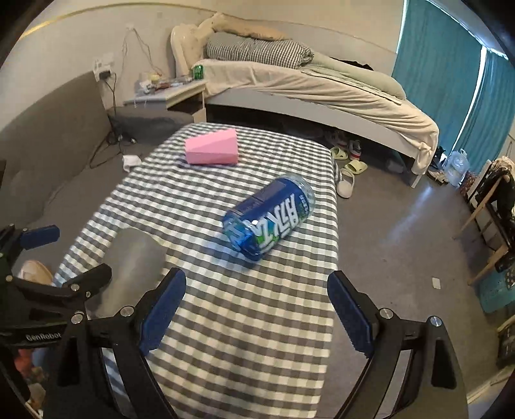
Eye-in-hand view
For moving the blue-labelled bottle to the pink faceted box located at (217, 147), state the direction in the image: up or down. up
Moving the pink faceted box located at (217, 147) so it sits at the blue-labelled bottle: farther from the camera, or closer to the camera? closer
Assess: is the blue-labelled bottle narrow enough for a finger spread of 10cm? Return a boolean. true
